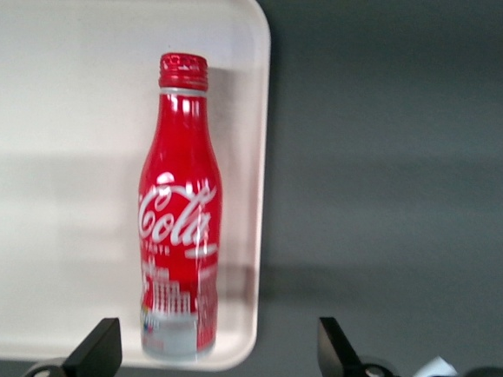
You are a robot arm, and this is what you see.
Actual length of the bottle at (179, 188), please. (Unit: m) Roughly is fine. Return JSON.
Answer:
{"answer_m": 0.17}
